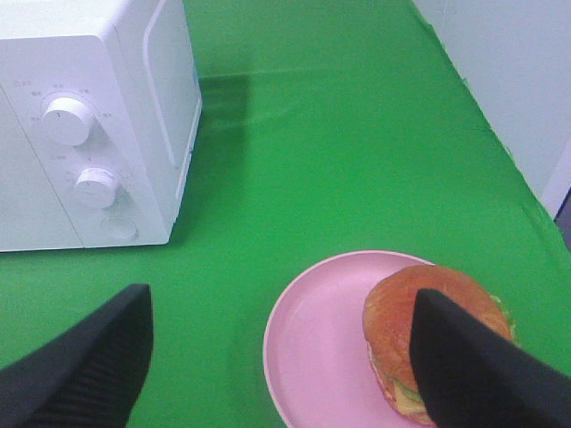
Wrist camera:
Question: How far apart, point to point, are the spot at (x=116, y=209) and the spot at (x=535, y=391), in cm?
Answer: ~43.9 centimeters

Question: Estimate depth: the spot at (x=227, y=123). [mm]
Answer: ~673 millimeters

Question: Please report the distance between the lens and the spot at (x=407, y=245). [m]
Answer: ~0.498 meters

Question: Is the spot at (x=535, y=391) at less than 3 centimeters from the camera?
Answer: no

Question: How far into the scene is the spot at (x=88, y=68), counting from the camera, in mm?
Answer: ~358 millimeters

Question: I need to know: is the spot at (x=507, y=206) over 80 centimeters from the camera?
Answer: no

